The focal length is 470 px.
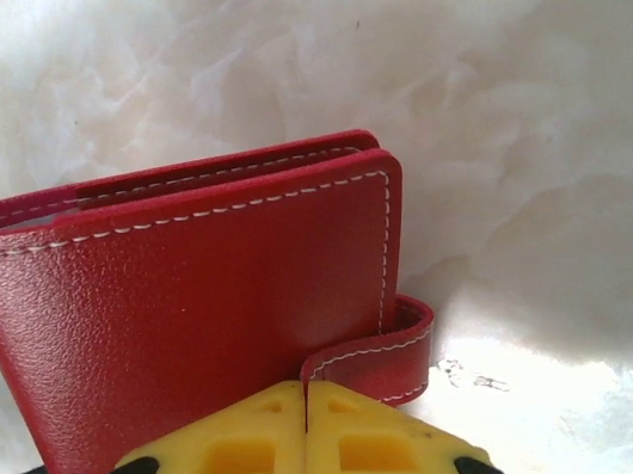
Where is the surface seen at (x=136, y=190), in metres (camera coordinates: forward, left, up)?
(0.085, 0.033, 0.009)

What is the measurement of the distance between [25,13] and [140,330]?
153 mm

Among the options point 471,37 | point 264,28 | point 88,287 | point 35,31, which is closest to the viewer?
point 88,287

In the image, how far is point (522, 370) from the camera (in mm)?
109

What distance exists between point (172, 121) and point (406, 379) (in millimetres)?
101

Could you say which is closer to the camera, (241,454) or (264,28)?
(241,454)

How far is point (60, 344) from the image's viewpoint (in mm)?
73

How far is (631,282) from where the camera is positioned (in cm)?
9.3

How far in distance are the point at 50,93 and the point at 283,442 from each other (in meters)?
0.162

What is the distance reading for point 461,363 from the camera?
116 millimetres

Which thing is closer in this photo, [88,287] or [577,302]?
[88,287]

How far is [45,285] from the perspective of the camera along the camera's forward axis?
68mm

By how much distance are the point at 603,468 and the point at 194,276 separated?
9.9cm

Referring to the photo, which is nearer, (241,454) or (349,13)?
(241,454)

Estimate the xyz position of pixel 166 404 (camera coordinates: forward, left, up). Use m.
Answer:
(0.085, 0.027, -0.030)

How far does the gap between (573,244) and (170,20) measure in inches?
4.76

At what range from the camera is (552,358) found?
0.344 ft

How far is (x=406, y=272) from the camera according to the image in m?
0.117

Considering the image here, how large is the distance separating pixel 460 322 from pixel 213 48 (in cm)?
9.8

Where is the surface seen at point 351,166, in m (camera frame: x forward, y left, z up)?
(0.081, -0.006, 0.012)

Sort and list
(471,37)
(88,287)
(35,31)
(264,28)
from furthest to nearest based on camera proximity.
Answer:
1. (35,31)
2. (264,28)
3. (471,37)
4. (88,287)

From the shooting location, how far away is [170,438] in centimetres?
6.9

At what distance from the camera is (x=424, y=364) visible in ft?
0.343
